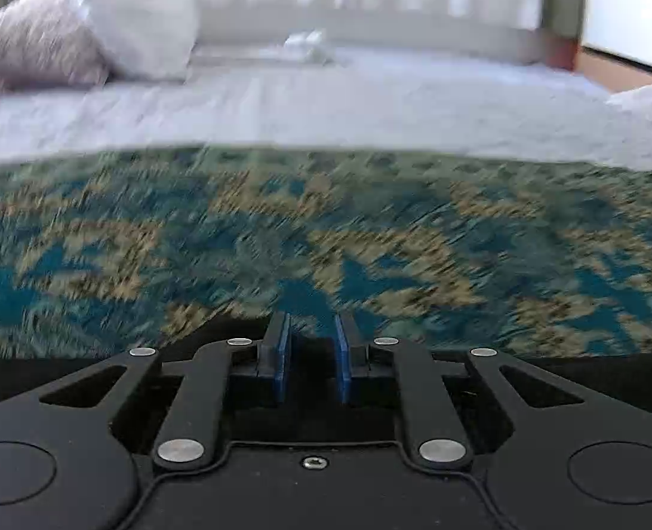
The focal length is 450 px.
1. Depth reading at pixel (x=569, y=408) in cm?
7 centimetres
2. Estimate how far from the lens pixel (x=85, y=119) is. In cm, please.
61 centimetres
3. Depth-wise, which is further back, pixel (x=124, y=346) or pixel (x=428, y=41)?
pixel (x=428, y=41)
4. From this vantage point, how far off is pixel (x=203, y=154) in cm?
48 centimetres
